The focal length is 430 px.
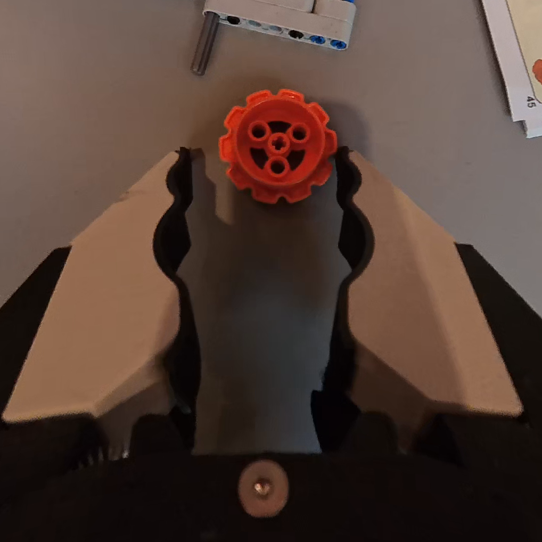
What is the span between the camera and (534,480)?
60mm

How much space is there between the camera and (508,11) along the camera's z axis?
0.489ft

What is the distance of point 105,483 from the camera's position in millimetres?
57

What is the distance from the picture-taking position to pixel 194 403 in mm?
153

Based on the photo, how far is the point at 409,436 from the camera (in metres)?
0.073

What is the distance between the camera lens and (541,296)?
155 mm

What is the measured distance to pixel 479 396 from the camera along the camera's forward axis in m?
0.069

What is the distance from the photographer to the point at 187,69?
148 millimetres

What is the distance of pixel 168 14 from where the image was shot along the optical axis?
0.482 ft
